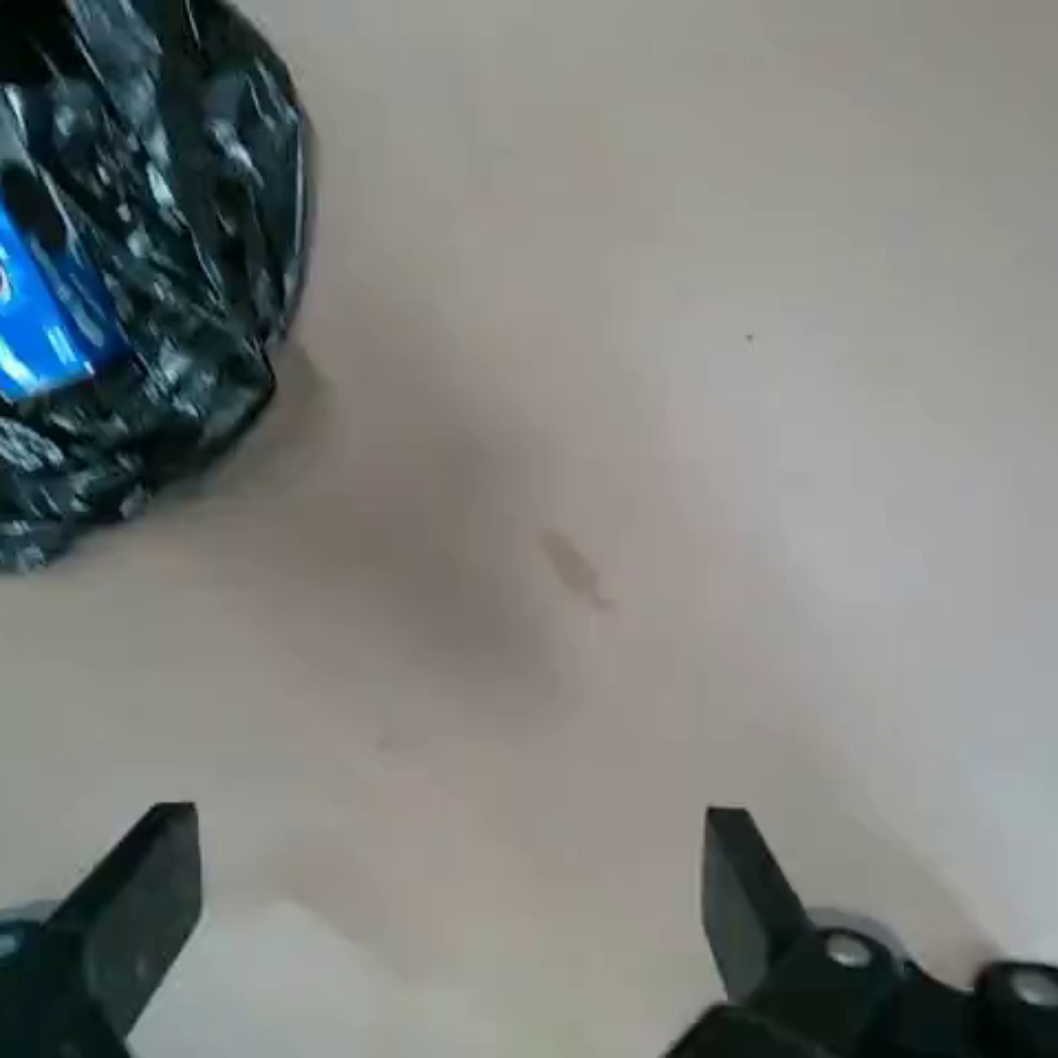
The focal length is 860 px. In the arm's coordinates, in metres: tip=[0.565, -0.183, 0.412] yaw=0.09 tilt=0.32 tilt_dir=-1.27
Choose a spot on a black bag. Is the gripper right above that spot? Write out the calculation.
Black bag: at (126, 375)
Going straight down, the gripper lands at: (451, 339)
Offset right in the picture: about -0.195 m
Offset up in the picture: about -0.015 m
Picture right, in the arm's axes = (cos(yaw), sin(yaw)) = (cos(0.09), sin(0.09)) = (0.996, 0.090)
Picture up, in the arm's axes = (-sin(yaw), cos(yaw)) = (-0.090, 0.996)
Move = offset right * picture right + offset up * picture up = -0.195 * (0.996, 0.090) + (-0.015) * (-0.090, 0.996) = (-0.193, -0.032) m
Target = tip + move = (0.565, -0.183) + (-0.193, -0.032) = (0.372, -0.215) m
Length of the move = sqrt((-0.193)^2 + (-0.032)^2) = 0.196 m
Lined up (within 0.02 m)? 0.196 >= 0.02, so no
